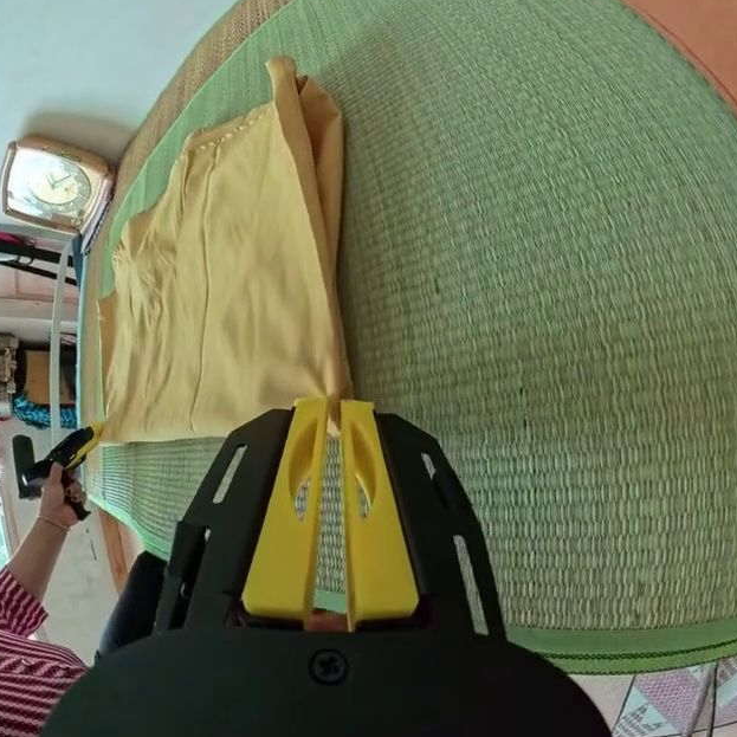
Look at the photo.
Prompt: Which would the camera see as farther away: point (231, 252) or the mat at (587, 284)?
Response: point (231, 252)

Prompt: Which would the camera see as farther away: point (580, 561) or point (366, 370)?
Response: point (366, 370)

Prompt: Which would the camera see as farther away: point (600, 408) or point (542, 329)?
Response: point (542, 329)

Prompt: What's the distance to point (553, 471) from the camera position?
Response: 15.7 cm

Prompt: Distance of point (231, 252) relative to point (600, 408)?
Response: 32.3 cm

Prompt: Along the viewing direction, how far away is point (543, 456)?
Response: 16.1 cm

